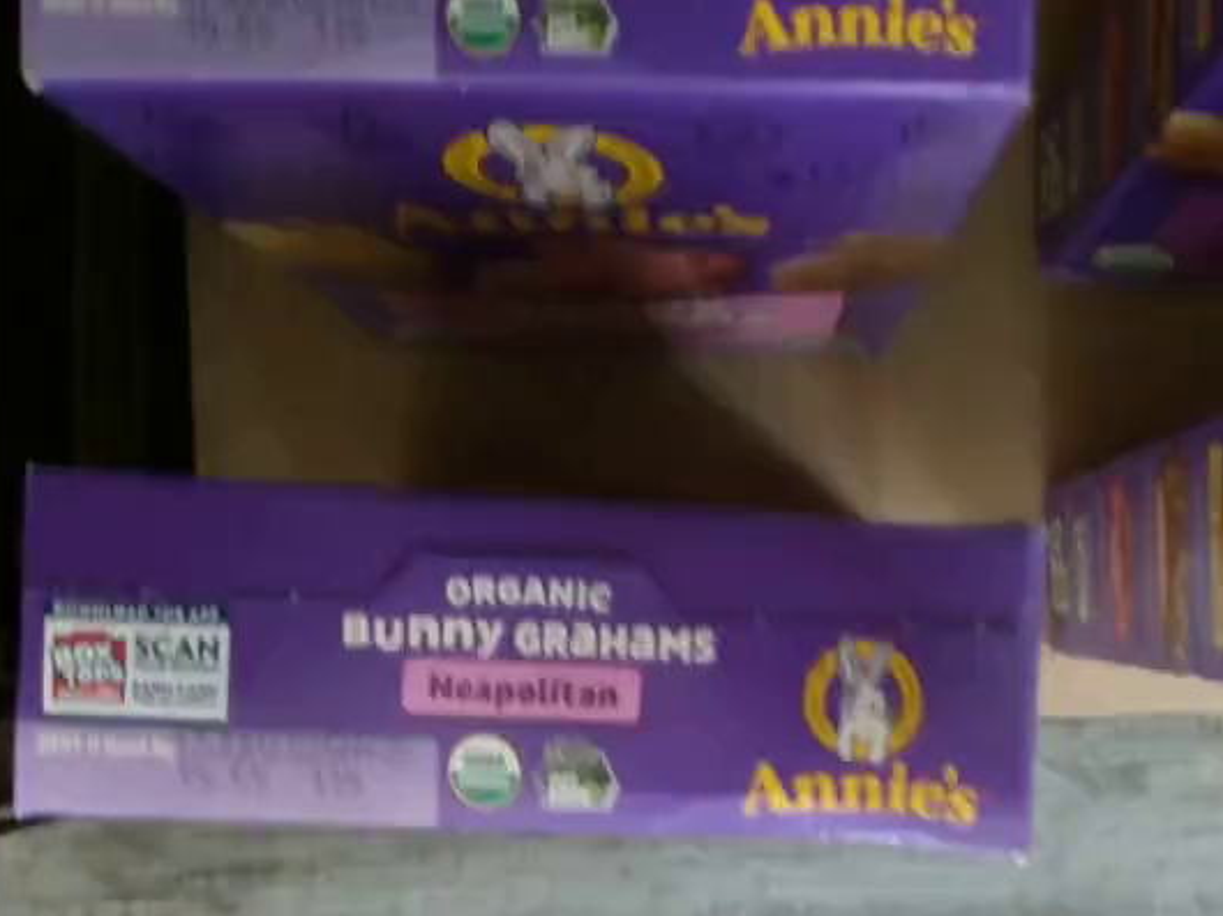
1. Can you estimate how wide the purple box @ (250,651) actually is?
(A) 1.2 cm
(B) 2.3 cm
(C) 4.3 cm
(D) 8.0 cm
C
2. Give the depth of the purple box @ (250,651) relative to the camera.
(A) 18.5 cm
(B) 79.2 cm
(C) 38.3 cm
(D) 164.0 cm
A
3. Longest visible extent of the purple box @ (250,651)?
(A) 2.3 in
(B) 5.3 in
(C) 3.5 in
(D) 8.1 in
B
